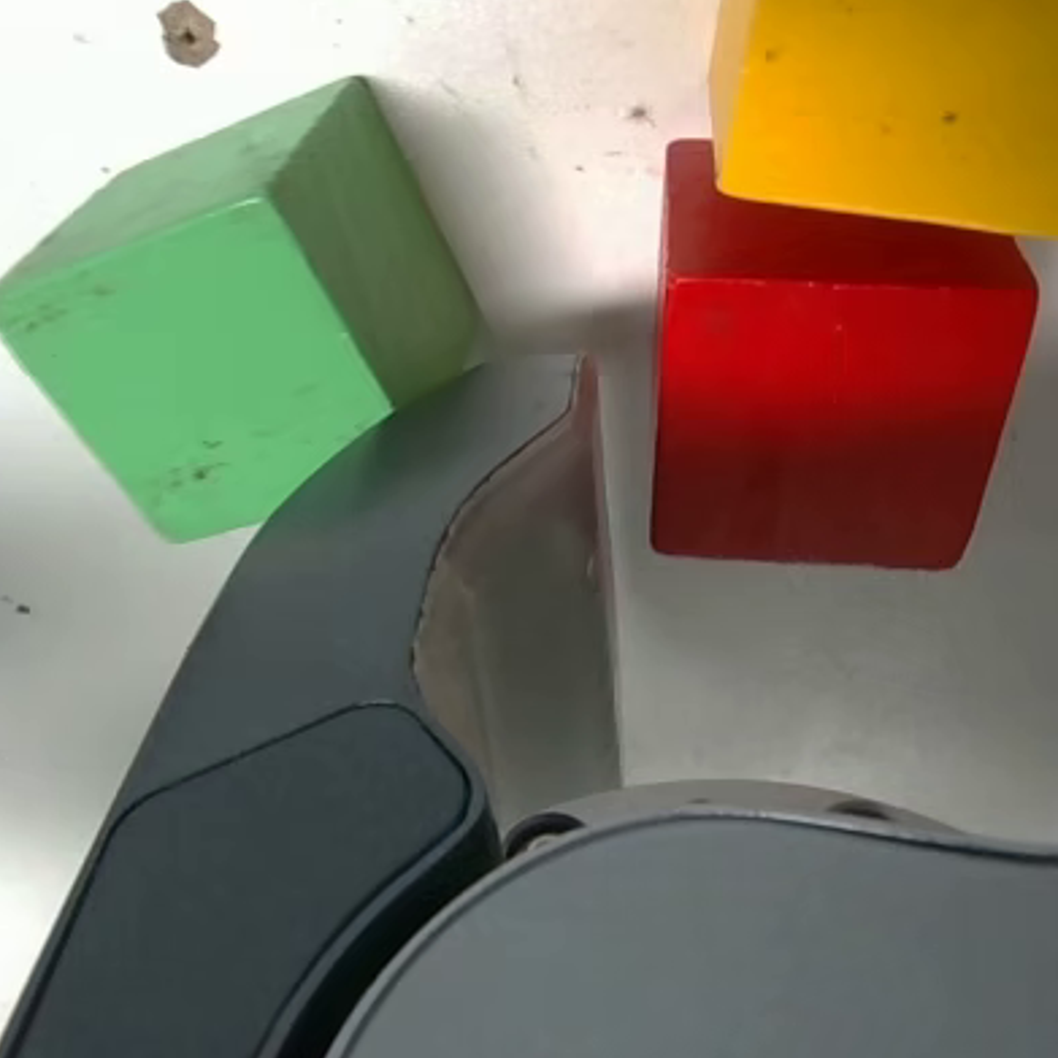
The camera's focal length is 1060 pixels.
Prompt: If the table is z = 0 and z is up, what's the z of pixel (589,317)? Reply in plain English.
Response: Its height is 0.000 meters.

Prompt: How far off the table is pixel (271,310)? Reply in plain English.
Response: Its height is 0.042 meters.

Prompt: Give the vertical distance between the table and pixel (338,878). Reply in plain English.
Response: It's 0.106 meters up.

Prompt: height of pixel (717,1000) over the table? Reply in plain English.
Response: It's 0.115 meters up.

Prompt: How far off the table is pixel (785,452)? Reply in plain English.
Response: It's 0.040 meters up.

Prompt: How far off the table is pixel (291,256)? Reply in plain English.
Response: It's 0.042 meters up.

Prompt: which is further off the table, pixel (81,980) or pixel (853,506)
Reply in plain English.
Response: It's pixel (81,980).

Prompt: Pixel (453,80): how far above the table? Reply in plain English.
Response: Its height is 0.000 meters.

